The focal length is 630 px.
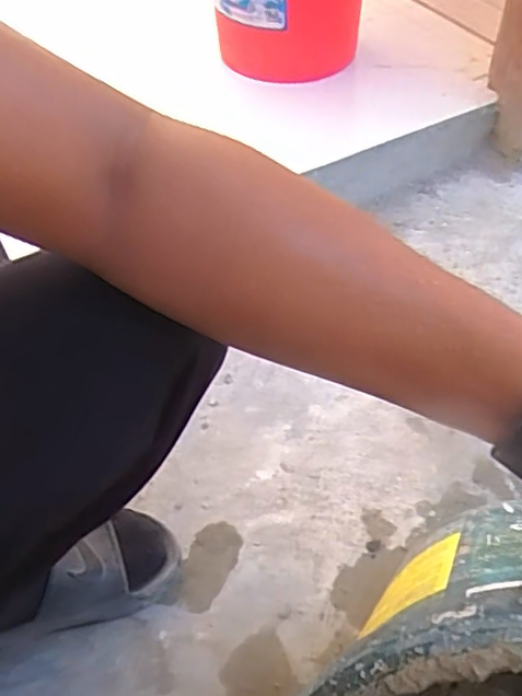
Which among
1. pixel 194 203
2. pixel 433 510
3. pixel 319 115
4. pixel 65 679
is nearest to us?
pixel 194 203

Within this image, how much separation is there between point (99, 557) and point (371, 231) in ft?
1.600

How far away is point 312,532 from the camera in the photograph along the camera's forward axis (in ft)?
2.260

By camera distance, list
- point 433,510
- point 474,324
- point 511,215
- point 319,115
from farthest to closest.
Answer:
point 319,115, point 511,215, point 433,510, point 474,324

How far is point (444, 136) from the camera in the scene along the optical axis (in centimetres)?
101.8

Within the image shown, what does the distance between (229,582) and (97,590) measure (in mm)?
130

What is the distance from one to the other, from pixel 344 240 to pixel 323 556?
481 millimetres

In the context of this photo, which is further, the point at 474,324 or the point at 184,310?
the point at 184,310

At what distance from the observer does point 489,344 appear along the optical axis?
255 millimetres

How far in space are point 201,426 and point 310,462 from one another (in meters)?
0.139

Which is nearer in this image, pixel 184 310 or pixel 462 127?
pixel 184 310

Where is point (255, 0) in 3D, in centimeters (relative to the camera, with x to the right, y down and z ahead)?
(-0.8, -54.0, 97.9)

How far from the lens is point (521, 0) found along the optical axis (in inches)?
36.68

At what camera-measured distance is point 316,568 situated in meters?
0.665

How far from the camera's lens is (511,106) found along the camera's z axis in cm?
106.2

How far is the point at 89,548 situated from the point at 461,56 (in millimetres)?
1030

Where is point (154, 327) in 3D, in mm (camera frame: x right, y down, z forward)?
(-61, -12, 373)

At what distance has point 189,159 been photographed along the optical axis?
290mm

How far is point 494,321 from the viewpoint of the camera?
0.257 meters

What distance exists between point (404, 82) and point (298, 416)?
0.661 m

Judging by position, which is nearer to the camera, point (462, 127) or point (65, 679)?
point (65, 679)

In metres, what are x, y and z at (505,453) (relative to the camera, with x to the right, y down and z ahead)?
(0.106, 0.046, 0.269)

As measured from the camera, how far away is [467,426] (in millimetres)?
272
